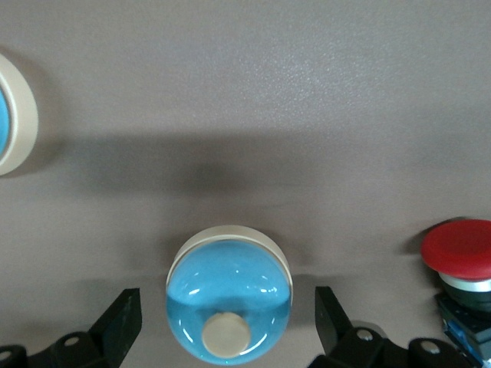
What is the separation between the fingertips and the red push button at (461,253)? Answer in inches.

4.5

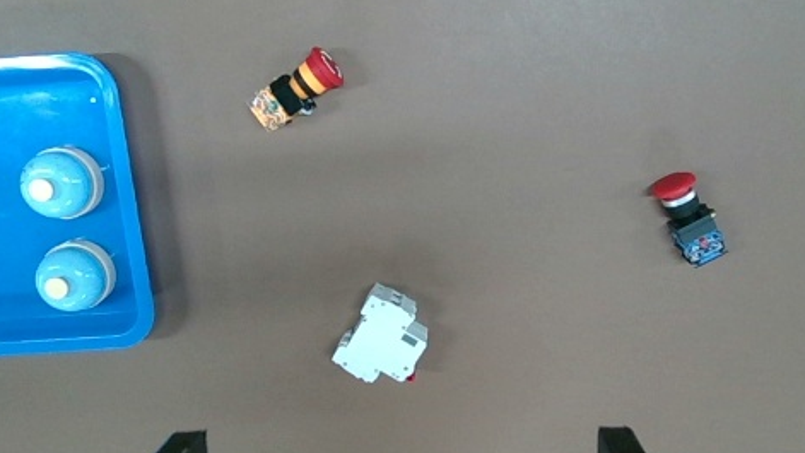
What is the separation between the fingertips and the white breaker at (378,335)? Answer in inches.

16.9

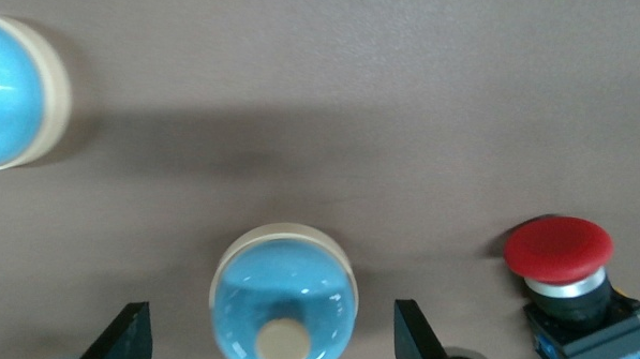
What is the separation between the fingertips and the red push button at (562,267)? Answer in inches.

4.4

